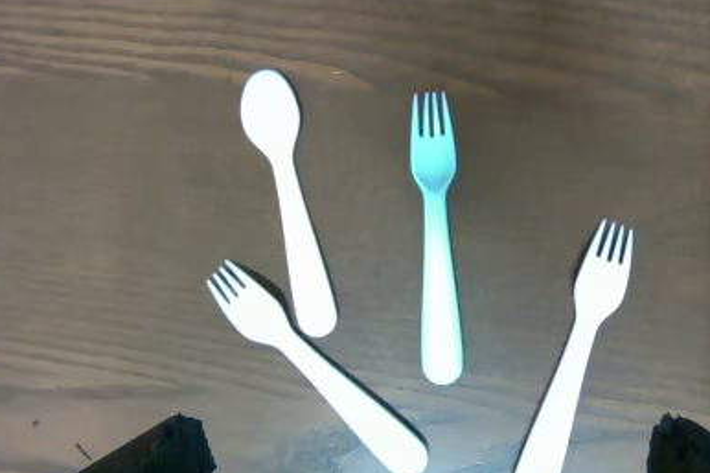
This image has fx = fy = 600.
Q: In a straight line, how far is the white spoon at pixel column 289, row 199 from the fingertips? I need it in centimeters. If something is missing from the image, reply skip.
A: about 26.8 centimetres
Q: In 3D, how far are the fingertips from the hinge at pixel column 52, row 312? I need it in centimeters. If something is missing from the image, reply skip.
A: skip
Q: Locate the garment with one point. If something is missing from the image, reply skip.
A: skip
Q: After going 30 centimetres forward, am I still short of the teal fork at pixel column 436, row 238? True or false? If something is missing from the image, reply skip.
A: false
